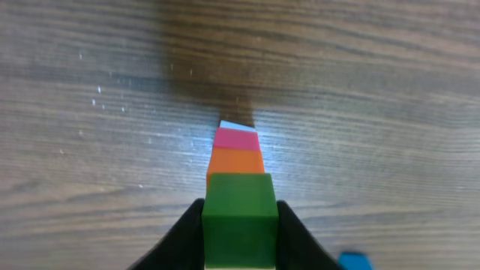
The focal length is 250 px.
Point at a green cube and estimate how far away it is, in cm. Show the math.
Pixel: (238, 198)
Edge pixels: (202, 220), (277, 220)
Apparent size = 277 - 202 = 75 px
Physical size: about 2.6 cm
Depth = focal length * physical size / apparent size = 250 * 2.6 / 75 = 8.7 cm
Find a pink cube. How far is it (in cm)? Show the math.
Pixel: (236, 139)
Edge pixels: (215, 136), (258, 142)
Apparent size = sqrt((258 - 215)^2 + (142 - 136)^2) = 43 px
Physical size: about 2.7 cm
Depth = focal length * physical size / apparent size = 250 * 2.7 / 43 = 15.7 cm
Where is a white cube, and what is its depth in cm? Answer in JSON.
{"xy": [234, 124], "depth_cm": 17.6}
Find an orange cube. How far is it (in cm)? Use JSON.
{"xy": [236, 160], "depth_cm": 12.8}
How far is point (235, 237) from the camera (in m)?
0.084
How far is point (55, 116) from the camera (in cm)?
17.5
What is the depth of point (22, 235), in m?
0.217
